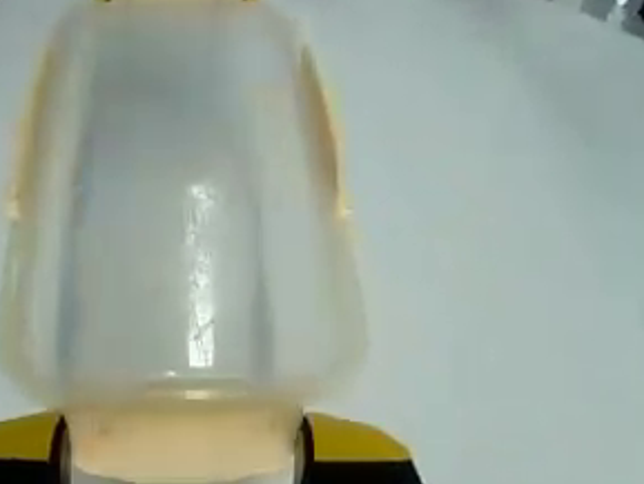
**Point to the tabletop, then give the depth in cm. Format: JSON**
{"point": [529, 199], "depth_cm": 36}

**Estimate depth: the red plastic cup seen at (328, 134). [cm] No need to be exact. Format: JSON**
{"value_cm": null}

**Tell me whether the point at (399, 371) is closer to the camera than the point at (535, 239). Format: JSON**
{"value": true}

